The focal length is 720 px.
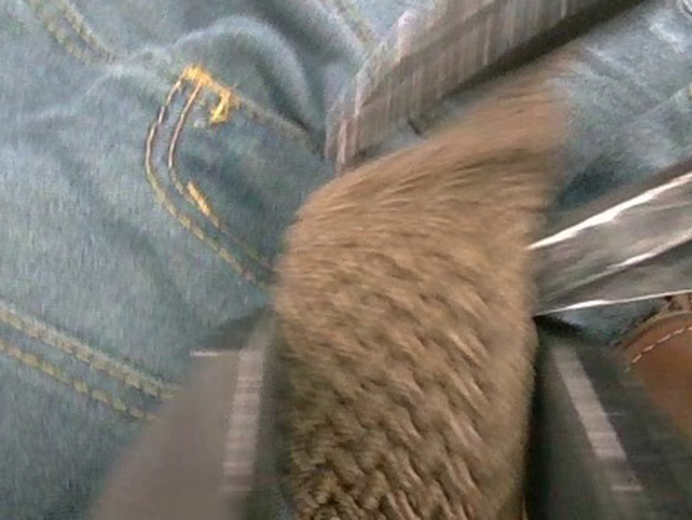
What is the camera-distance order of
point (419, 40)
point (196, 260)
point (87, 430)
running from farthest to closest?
point (196, 260), point (87, 430), point (419, 40)

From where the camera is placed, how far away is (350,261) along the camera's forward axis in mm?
83

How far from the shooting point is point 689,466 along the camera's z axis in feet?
0.214

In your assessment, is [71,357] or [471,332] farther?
[71,357]

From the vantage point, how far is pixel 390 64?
0.323ft

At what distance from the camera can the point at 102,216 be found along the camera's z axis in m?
0.177

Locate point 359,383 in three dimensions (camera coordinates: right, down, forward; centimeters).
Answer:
(0.1, 1.3, 7.6)

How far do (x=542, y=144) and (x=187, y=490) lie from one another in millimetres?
56

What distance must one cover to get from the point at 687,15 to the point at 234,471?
0.283 m

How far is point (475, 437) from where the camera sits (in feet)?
0.240

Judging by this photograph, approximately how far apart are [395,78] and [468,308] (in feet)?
0.117

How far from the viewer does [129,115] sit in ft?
0.636

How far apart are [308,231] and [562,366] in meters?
0.035

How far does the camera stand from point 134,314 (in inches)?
6.55

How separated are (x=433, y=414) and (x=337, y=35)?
0.162 m

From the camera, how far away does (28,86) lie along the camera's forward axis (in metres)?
0.200

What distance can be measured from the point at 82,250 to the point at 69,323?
1.9 centimetres

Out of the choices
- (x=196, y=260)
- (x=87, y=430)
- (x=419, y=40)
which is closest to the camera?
(x=419, y=40)

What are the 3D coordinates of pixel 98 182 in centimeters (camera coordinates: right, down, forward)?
(-6.3, -2.0, 18.1)

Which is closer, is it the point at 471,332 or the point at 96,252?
the point at 471,332

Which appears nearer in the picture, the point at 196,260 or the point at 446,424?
the point at 446,424

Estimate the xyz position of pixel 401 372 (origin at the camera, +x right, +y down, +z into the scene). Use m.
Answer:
(0.006, 0.012, 0.075)

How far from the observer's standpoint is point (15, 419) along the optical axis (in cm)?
14.8
